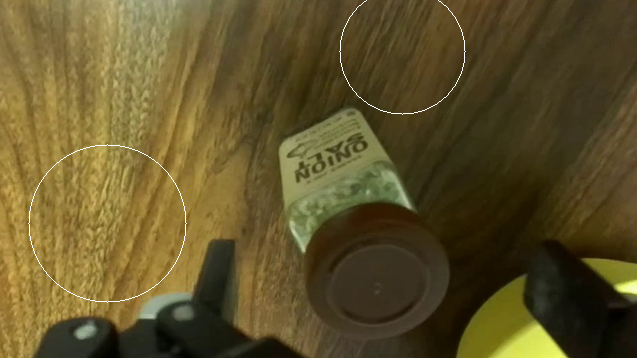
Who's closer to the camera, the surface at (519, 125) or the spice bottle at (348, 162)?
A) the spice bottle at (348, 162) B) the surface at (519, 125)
A)
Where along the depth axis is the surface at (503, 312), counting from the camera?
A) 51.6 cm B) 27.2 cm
B)
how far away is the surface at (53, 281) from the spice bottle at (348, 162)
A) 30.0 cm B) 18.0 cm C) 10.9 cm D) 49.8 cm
B)
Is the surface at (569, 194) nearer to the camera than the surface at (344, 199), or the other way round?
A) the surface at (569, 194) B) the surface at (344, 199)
B)
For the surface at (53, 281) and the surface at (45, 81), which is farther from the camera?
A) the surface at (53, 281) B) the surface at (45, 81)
A)
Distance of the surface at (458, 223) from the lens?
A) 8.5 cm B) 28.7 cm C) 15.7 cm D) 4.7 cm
B)
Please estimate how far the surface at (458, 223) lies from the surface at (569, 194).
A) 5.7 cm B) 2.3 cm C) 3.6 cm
A)
